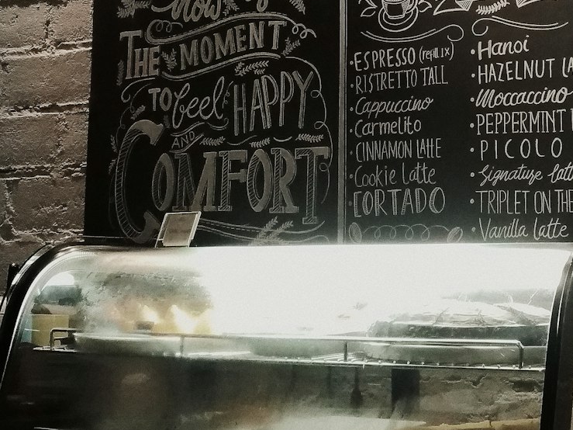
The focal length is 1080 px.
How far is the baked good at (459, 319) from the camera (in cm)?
206.4
